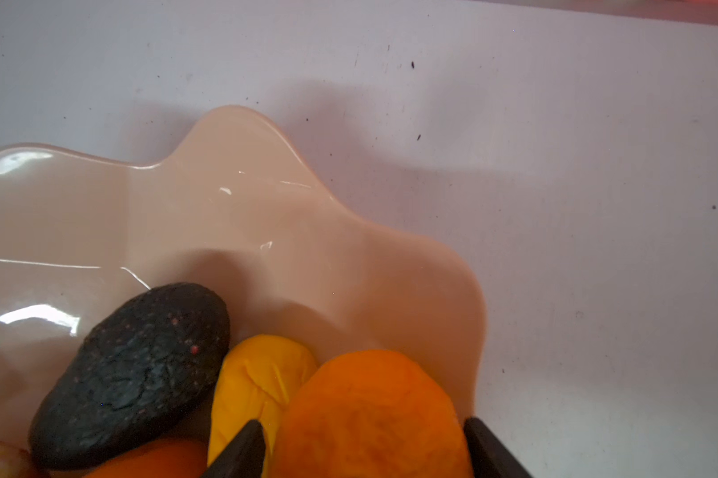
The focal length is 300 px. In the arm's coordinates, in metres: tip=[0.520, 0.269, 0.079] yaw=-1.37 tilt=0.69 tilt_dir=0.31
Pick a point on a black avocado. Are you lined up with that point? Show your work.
Black avocado: pixel (145, 367)
Spot straight below the gripper: (358, 434)
Error right in the image ≈ -0.083 m
Error up in the image ≈ 0.018 m
Image right, in the arm's axes = (cos(yaw), sin(yaw)) = (cos(-1.37), sin(-1.37)) = (0.199, -0.980)
Image up, in the arm's axes = (-sin(yaw), cos(yaw)) = (0.980, 0.199)
Move = error right × image right + error up × image up = -0.083 × (0.199, -0.980) + 0.018 × (0.980, 0.199) = (0.001, 0.085) m
Goal = tip + move = (0.520, 0.269) + (0.001, 0.085) = (0.521, 0.354) m
Distance to move = √(0.001² + 0.085²) = 0.085 m
Lined up (within 0.02 m)? 0.085 ≥ 0.02, so no
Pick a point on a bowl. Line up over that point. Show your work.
Bowl: pixel (91, 230)
Spot straight below the gripper: (358, 434)
Error right in the image ≈ -0.126 m
Error up in the image ≈ 0.075 m
Image right, in the arm's axes = (cos(yaw), sin(yaw)) = (cos(-1.37), sin(-1.37)) = (0.199, -0.980)
Image up, in the arm's axes = (-sin(yaw), cos(yaw)) = (0.980, 0.199)
Move = error right × image right + error up × image up = -0.126 × (0.199, -0.980) + 0.075 × (0.980, 0.199) = (0.048, 0.138) m
Goal = tip + move = (0.520, 0.269) + (0.048, 0.138) = (0.568, 0.407) m
Distance to move = √(0.048² + 0.138²) = 0.146 m
Already lined up (within 0.02 m)? 0.146 ≥ 0.02, so no
